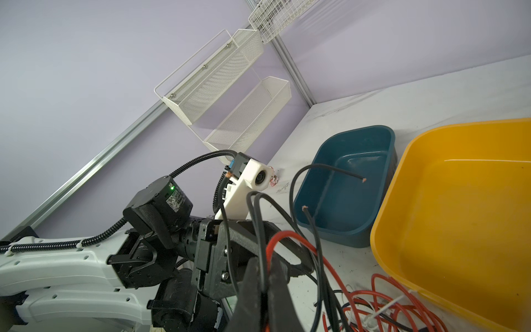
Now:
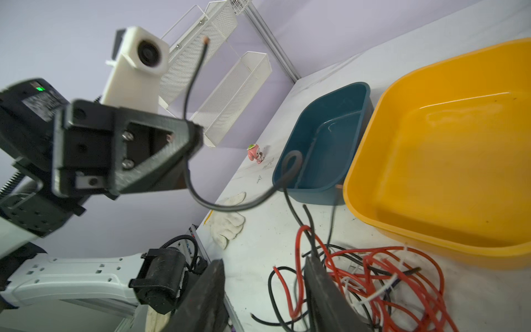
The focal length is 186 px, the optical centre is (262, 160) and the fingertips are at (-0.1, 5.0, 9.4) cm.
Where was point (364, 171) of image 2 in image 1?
[390, 221]
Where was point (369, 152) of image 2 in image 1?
[394, 202]
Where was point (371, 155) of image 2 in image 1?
[397, 205]
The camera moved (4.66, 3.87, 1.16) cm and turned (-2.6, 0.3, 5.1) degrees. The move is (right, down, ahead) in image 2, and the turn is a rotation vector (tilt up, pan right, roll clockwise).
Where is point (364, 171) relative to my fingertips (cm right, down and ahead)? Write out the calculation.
In image 1: (390, 221)
Lens distortion: small, but non-square pixels can throw off triangulation
Estimated depth ~ 26.6 cm
Right of the camera = (x - centre x) * depth / focal length = (364 - 262) * 26.6 / 186 = 14.6 cm
Down from the camera = (y - centre y) * depth / focal length = (171 - 160) * 26.6 / 186 = 1.6 cm
From the fingertips = (right, down, depth) - fingertips = (14.6, 1.6, 26.6) - (-0.1, 5.0, 9.4) = (14.7, -3.4, 17.2) cm
Is that point where the fingertips would close? no
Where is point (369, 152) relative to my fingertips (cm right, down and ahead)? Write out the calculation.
In image 1: (394, 202)
Lens distortion: small, but non-square pixels can throw off triangulation
Estimated depth ~ 27.4 cm
Right of the camera = (x - centre x) * depth / focal length = (369 - 262) * 27.4 / 186 = 15.8 cm
Down from the camera = (y - centre y) * depth / focal length = (152 - 160) * 27.4 / 186 = -1.2 cm
From the fingertips = (right, down, depth) - fingertips = (15.8, -1.2, 27.4) - (-0.1, 5.0, 9.4) = (15.9, -6.2, 18.0) cm
Is that point where the fingertips would close? no
